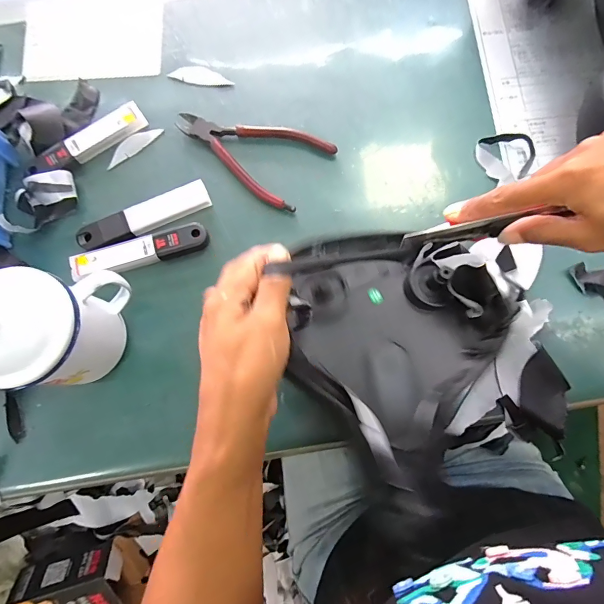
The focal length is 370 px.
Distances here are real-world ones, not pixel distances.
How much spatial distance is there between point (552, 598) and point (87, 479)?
0.342 meters

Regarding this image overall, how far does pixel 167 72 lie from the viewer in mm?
416

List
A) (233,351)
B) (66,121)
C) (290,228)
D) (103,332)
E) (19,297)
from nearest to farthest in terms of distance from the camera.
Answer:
1. (233,351)
2. (19,297)
3. (103,332)
4. (290,228)
5. (66,121)

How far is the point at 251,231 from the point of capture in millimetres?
370

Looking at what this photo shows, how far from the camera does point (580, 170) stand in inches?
7.90

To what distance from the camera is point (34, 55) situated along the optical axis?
1.431ft

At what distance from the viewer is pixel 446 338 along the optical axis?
0.276 m

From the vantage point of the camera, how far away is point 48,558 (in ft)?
1.884

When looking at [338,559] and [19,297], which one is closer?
[19,297]

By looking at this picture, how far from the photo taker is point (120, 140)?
397 millimetres

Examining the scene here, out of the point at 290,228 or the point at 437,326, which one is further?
the point at 290,228

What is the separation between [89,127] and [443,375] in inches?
16.27

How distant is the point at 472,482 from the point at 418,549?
0.180 m

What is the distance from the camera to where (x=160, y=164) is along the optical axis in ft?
1.288

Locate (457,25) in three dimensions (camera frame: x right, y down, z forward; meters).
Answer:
(0.171, -0.301, 0.406)

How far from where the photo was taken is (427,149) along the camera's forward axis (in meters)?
0.373

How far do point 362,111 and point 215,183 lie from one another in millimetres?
168

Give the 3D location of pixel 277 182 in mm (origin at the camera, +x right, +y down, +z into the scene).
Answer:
(-24, -119, 375)

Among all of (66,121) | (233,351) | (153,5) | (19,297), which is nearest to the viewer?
(233,351)

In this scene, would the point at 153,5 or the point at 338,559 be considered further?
the point at 153,5

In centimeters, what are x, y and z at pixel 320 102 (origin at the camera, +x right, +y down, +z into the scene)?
(2.0, -20.6, 38.8)

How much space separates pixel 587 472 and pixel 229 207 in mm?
1178

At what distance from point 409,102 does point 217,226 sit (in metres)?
0.236
